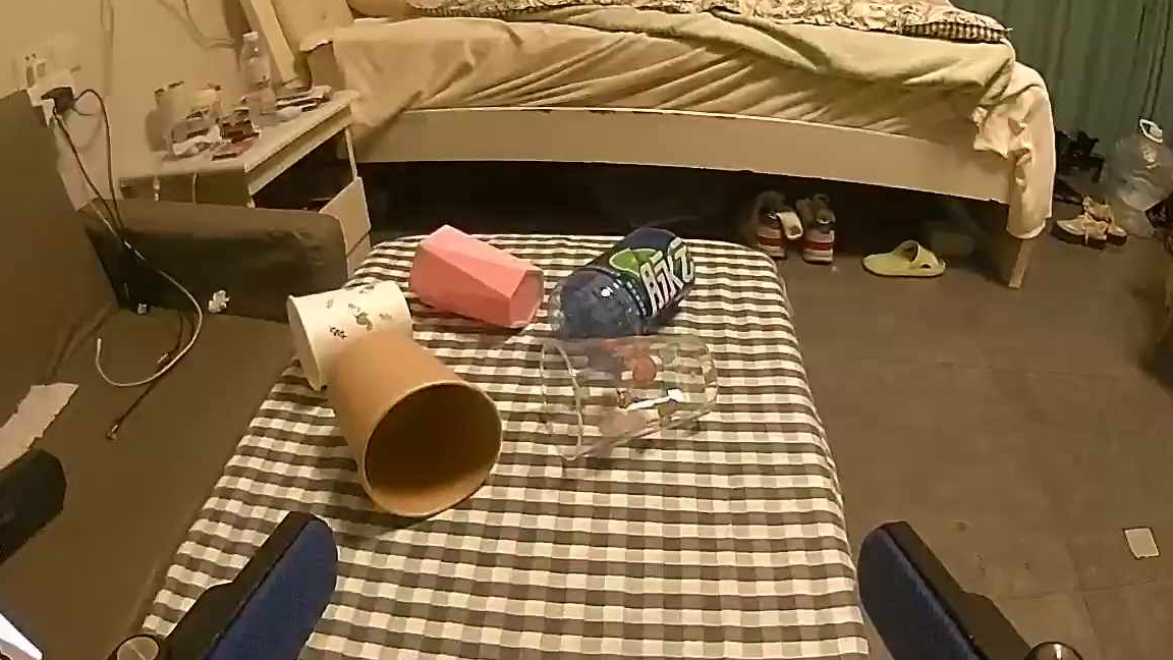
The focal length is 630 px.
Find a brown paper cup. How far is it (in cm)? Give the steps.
Pixel: (423, 430)
Endpoints: (373, 333), (457, 502)
Span in pixels = √((457 − 373)² + (502 − 333)²) = 189 px
Physical span ≈ 11.5 cm
Distance from the camera = focal length × physical span ÷ span in pixels = 630 × 11.5 ÷ 189 = 38.3 cm
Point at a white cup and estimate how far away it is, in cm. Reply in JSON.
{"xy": [326, 320], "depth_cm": 41.1}
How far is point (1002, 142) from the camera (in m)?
1.284
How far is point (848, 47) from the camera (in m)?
1.264
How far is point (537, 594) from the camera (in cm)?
31.5
